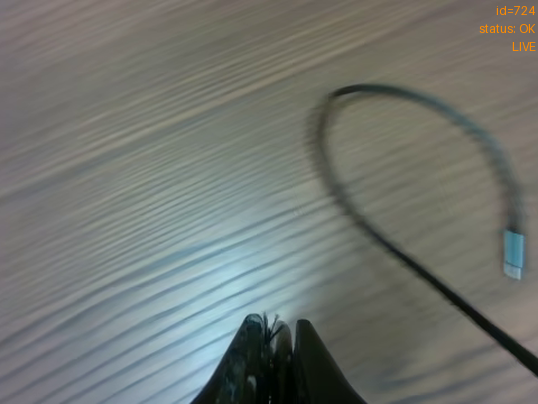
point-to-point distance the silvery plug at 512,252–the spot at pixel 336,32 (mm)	201
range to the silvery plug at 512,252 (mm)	227
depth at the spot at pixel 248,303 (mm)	229
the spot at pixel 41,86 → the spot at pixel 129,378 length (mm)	217
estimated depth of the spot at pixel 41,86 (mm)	276
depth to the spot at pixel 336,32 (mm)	275
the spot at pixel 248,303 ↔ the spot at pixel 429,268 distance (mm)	118
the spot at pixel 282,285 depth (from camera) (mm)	230
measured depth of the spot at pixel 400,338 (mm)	218
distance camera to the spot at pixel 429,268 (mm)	228
